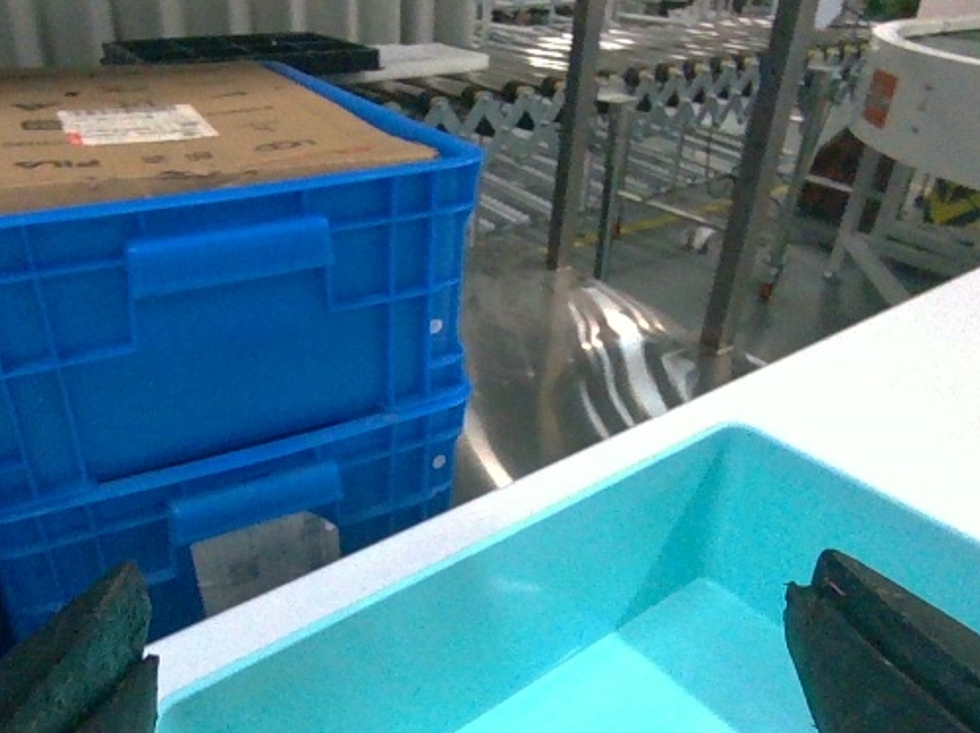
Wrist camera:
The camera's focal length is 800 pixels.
1. Say whether the blue box at x=413, y=657 is less than 200 millimetres from the pincer tips.
A) Yes
B) No
B) No
